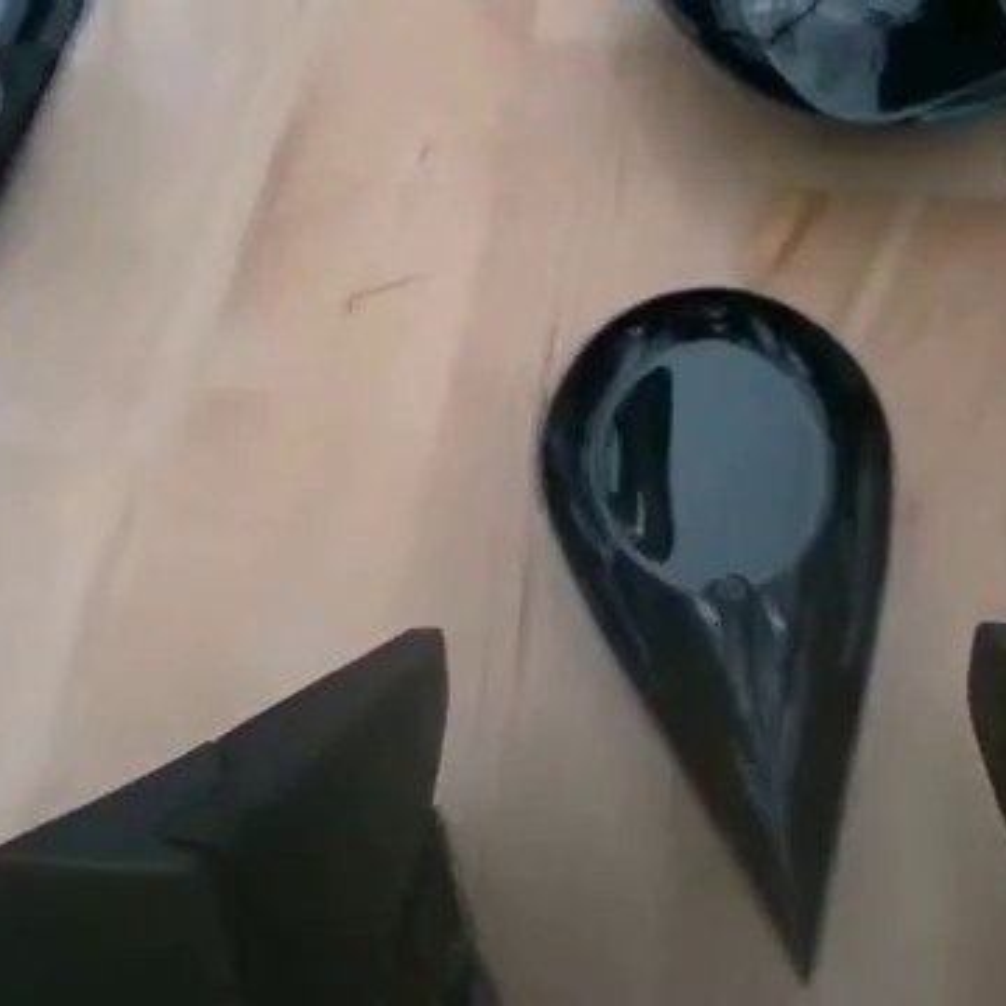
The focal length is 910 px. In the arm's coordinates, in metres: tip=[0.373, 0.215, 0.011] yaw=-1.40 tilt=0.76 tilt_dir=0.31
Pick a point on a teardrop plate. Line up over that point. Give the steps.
Teardrop plate: pixel (719, 532)
Going straight down, the gripper lands at: (716, 661)
Offset right in the picture ≈ 0.001 m
Offset up in the picture ≈ 0.019 m
Picture right, in the arm's axes = (cos(yaw), sin(yaw)) = (cos(-1.40), sin(-1.40)) = (0.170, -0.985)
Picture up, in the arm's axes = (-sin(yaw), cos(yaw)) = (0.985, 0.170)
Move = offset right × picture right + offset up × picture up = 0.001 × (0.170, -0.985) + 0.019 × (0.985, 0.170) = (0.019, 0.002) m
Target = tip + move = (0.373, 0.215) + (0.019, 0.002) = (0.392, 0.217) m
Length of the move = √(0.019² + 0.002²) = 0.019 m
Lined up to begin with (within 0.02 m)? 0.019 < 0.02, so yes
